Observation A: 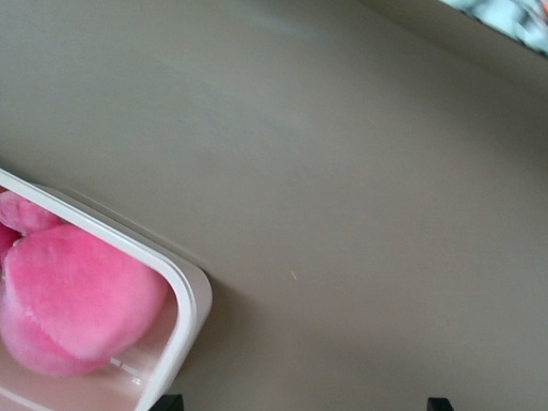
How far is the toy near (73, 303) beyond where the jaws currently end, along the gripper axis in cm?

~27.5 centimetres

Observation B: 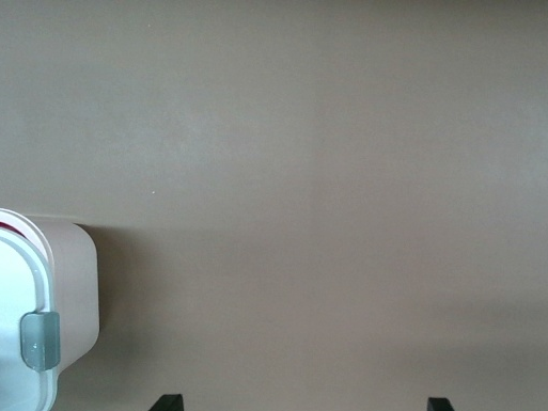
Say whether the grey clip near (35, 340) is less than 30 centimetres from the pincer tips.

no

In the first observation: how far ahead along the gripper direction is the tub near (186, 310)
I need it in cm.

~22.1 centimetres

